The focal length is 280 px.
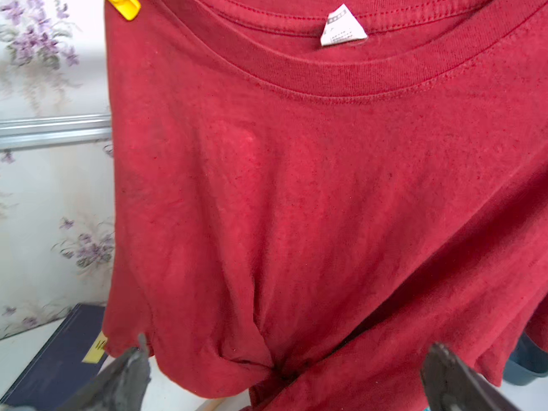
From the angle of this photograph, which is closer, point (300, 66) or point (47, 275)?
point (300, 66)

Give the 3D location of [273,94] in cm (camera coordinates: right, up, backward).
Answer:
(0.0, 6.9, -18.8)

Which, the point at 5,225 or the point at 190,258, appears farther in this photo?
the point at 5,225

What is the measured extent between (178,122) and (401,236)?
0.182m

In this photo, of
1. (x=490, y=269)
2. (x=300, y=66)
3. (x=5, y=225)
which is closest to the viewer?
(x=300, y=66)

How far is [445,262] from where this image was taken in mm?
215

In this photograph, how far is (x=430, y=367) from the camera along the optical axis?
9.1 cm

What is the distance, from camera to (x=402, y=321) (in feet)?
0.740

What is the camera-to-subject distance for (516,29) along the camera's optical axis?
0.469 feet

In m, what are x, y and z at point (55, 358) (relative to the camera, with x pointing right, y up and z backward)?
(-0.394, -0.259, -0.535)

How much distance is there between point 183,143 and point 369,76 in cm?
13.8

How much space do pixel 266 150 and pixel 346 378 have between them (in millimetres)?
195

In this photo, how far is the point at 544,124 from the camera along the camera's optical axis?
0.525ft

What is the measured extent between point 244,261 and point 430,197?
154 millimetres

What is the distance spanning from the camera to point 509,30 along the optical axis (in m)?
0.144

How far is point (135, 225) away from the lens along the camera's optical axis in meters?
0.235

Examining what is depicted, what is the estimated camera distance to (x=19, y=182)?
0.466m

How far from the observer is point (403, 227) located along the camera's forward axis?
204 mm

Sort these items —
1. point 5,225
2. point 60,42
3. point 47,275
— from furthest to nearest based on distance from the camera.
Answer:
1. point 47,275
2. point 5,225
3. point 60,42

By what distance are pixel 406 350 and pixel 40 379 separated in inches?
23.79

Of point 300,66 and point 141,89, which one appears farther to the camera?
point 141,89

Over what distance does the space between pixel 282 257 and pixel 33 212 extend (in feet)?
1.595

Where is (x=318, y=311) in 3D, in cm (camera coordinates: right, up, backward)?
(4.1, -9.2, -26.3)
